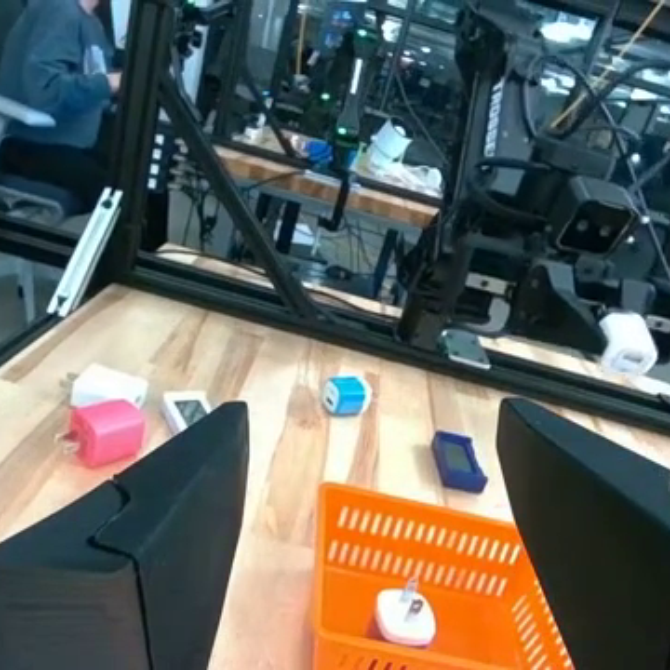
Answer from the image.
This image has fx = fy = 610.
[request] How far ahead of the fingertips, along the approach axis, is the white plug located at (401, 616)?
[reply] ~15.0 cm.
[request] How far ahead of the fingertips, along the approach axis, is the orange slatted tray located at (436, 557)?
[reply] ~21.2 cm.
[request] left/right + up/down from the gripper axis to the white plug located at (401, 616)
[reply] 2.7 cm to the right / 19.9 cm down.
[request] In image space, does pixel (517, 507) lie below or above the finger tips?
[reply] Below.
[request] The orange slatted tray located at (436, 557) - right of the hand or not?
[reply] Yes.
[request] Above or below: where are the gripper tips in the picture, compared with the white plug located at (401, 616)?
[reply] Above.
